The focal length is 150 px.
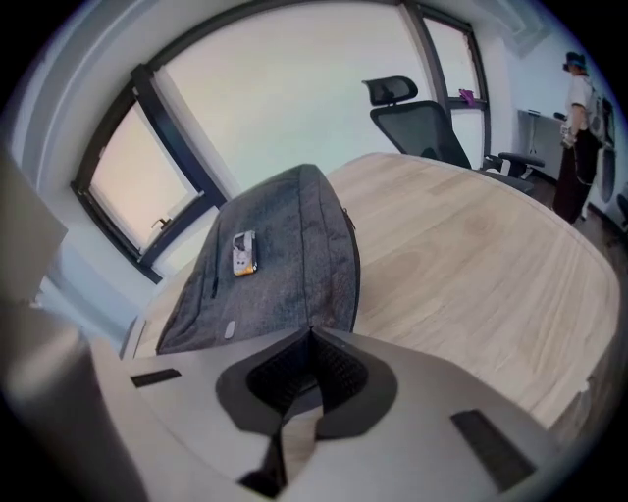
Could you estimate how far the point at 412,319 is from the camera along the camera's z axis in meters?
0.116

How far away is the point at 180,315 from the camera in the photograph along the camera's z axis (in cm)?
20.4

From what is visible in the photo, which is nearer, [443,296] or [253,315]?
[443,296]

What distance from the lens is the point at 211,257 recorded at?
0.261 m

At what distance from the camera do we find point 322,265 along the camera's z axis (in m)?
0.161

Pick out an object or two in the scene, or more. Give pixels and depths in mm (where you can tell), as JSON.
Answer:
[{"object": "bag", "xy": [275, 260], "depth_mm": 209}, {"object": "person", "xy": [578, 107]}]

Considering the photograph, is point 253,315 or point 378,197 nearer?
point 253,315

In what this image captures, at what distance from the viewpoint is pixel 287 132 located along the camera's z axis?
63.9 cm

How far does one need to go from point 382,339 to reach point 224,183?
95.7 cm

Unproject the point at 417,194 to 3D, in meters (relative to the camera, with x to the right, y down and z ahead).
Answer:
(0.190, -0.110, 0.227)

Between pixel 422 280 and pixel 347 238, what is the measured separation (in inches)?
3.68

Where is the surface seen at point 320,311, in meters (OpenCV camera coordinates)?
(0.006, 0.050, 0.127)

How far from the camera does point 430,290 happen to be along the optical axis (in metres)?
0.124

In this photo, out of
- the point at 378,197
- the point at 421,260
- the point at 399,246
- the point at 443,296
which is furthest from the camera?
the point at 378,197

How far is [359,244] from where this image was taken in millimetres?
208

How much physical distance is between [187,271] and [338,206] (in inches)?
23.33

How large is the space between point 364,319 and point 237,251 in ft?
0.677

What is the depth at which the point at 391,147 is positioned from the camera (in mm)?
773
